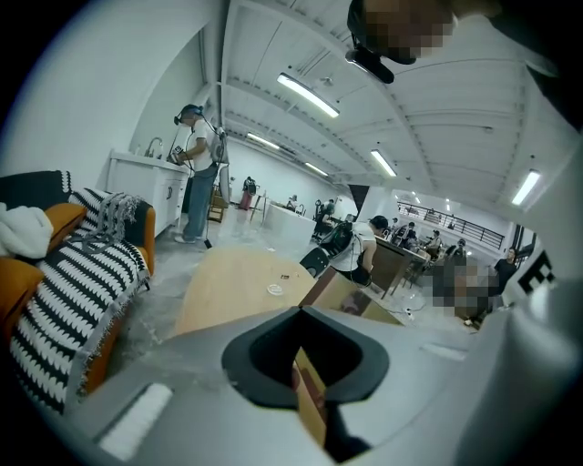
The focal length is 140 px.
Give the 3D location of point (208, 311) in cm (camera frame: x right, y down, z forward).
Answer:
(-21.6, 17.5, 26.6)

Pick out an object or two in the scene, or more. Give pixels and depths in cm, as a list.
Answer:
- book (351,295): 19.3 cm

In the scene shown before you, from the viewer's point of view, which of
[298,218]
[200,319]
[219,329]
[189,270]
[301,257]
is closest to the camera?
[219,329]

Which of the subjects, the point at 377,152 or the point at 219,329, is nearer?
the point at 219,329

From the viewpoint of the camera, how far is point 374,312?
15.8 centimetres

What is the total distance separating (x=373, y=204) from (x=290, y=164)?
3.23 metres

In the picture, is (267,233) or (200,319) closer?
(200,319)

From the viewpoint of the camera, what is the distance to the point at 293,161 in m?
4.61

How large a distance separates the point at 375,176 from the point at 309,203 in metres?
2.63

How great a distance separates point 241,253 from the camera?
0.61 meters

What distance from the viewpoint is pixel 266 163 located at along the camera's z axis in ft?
14.55

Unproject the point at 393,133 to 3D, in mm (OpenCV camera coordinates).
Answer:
(1841, -2071, 2067)

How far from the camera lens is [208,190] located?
3.937 ft

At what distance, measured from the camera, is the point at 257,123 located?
352.2cm

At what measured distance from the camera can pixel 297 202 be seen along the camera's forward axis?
5010 mm

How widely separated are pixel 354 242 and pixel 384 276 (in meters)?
0.91

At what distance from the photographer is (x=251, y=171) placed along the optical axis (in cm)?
440.4

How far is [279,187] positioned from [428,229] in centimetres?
531.5
